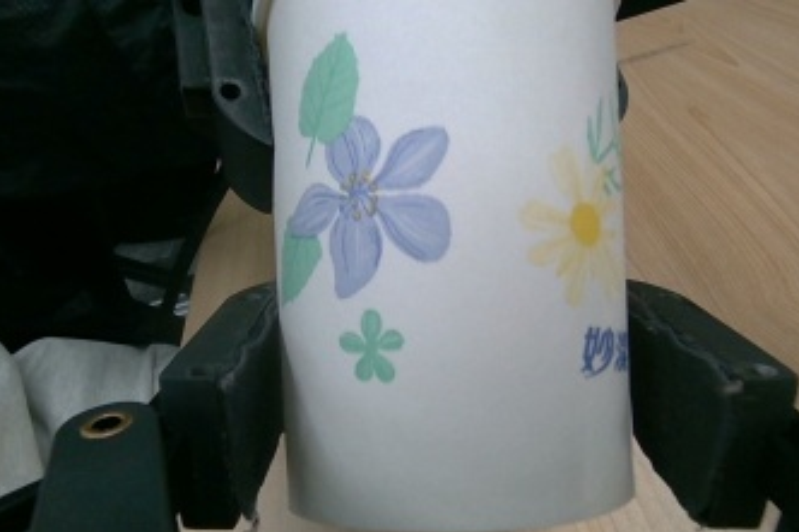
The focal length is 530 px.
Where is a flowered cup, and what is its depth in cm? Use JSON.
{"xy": [446, 102], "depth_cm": 6.9}
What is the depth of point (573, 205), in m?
0.072
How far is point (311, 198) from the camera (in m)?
0.076
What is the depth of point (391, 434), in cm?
7.0
